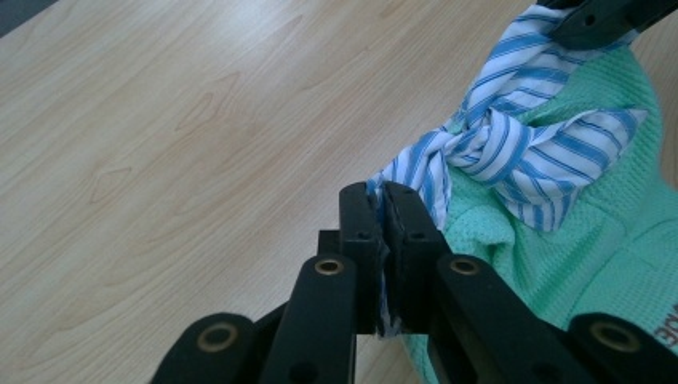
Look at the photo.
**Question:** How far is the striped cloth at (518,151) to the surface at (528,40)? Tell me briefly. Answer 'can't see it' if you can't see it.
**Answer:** roughly 3.6 cm

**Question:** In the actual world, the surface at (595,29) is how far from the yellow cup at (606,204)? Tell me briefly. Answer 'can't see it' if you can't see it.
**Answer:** can't see it

